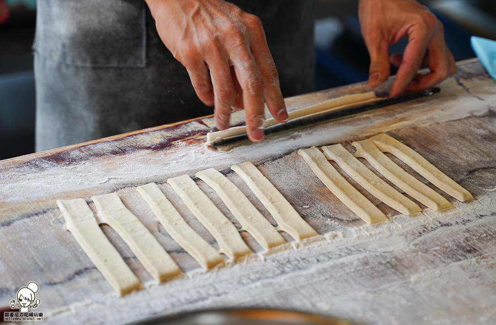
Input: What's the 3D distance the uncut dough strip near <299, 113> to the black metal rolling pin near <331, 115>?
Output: Somewhere around 0.030 m.
